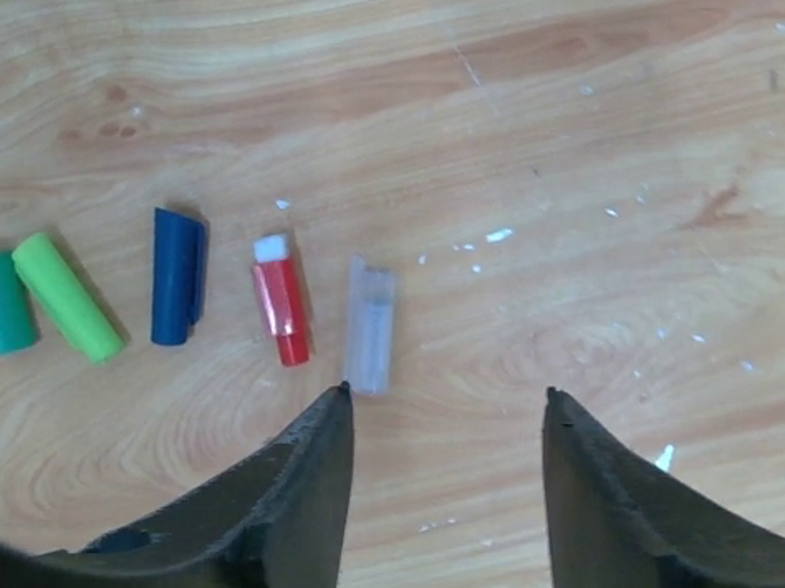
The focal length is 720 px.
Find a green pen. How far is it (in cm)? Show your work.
Position in the image: (47, 274)
Edges: (24, 242), (106, 359)
Size in the image = √((106 - 24)² + (359 - 242)²) = 143 px
True size ≈ 4.1 cm
Depth = focal length · true size / size in the image = 720 · 4.1 / 143 = 20.6 cm
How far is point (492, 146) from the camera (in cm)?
23.1
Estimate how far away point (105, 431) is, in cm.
23.1
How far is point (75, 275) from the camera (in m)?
0.22
